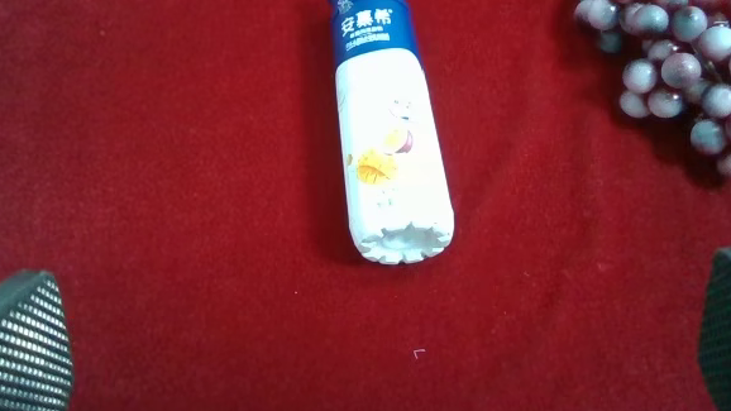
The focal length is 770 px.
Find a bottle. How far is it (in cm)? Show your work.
Position in the image: (399, 202)
Endpoints: (339, 114), (430, 103)
Apparent size = sqrt((430 - 339)^2 + (114 - 103)^2) = 92 px
Physical size ≈ 4.6 cm
Distance = focal length * physical size / apparent size = 770 * 4.6 / 92 = 38.5 cm
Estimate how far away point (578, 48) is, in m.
0.460
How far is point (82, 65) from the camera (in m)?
0.455
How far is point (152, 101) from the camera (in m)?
0.440
